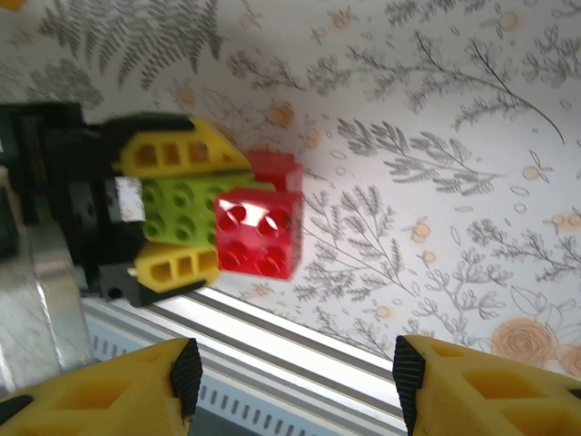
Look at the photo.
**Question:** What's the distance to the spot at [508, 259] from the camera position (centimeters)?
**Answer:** ~23.4 cm

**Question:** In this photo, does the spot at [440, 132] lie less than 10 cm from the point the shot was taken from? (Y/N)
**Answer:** N

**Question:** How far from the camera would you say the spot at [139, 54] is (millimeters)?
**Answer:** ~262 mm

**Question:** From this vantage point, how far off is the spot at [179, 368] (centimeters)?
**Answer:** ~7.9 cm

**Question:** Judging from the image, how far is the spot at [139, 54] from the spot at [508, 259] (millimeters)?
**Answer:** ~300 mm

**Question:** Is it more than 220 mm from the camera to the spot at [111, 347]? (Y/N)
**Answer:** Y

